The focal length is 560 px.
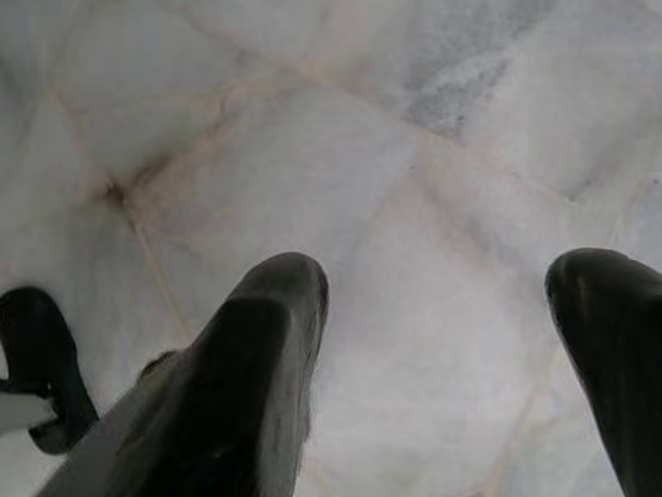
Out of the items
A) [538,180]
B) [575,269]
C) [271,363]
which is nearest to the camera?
[271,363]

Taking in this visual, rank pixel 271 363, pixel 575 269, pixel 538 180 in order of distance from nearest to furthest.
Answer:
pixel 271 363
pixel 575 269
pixel 538 180

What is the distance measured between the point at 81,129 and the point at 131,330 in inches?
9.24

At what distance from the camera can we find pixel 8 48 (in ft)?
2.10

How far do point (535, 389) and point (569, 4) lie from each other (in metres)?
0.45

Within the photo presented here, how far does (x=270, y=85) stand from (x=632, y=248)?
46.5 centimetres

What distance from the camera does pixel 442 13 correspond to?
0.63 metres

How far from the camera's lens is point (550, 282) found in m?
0.10

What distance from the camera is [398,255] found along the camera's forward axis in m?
0.64

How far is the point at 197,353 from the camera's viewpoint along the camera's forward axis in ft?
0.21

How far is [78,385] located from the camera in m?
0.64

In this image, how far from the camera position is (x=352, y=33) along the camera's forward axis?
2.083ft

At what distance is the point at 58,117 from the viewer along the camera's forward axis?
2.107 feet

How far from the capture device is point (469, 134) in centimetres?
63.4

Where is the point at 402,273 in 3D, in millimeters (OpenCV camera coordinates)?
(84, 29, 641)

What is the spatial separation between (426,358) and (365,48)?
1.195 ft

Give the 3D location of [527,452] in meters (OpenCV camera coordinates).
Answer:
(0.229, 0.238, 0.638)

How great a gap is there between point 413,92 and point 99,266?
409mm

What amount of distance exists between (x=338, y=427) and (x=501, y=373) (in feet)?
0.65

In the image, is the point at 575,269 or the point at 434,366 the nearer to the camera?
the point at 575,269

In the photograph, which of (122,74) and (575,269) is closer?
(575,269)

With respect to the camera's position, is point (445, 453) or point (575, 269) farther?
point (445, 453)

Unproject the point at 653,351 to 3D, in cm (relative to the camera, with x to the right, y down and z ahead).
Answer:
(4.0, 1.3, 6.7)
